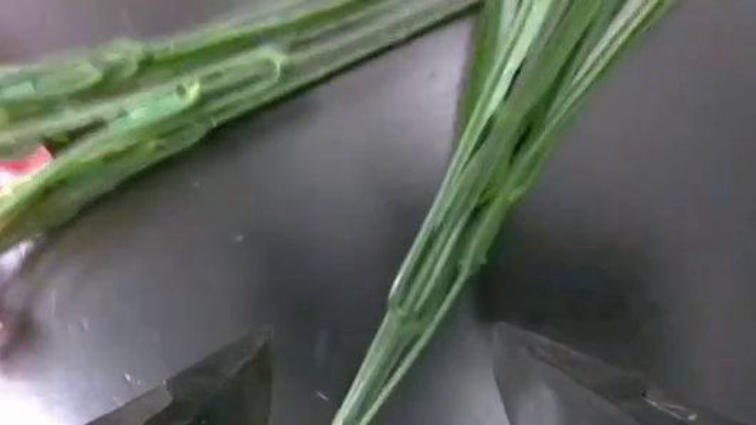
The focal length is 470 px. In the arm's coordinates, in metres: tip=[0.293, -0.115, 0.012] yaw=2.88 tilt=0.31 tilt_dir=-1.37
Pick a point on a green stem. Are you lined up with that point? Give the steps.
Green stem: at (379, 359)
Spot straight below the gripper: (393, 329)
Error right in the picture ≈ -0.004 m
Error up in the picture ≈ -0.009 m
Picture right, in the arm's axes = (cos(yaw), sin(yaw)) = (cos(2.88), sin(2.88)) = (-0.966, 0.259)
Picture up, in the arm's axes = (-sin(yaw), cos(yaw)) = (-0.259, -0.966)
Move = error right × picture right + error up × picture up = -0.004 × (-0.966, 0.259) + (-0.009) × (-0.259, -0.966) = (0.006, 0.008) m
Target = tip + move = (0.293, -0.115) + (0.006, 0.008) = (0.299, -0.107) m
Length of the move = √(0.006² + 0.008²) = 0.010 m
Lined up (within 0.02 m)? 0.010 < 0.02, so yes
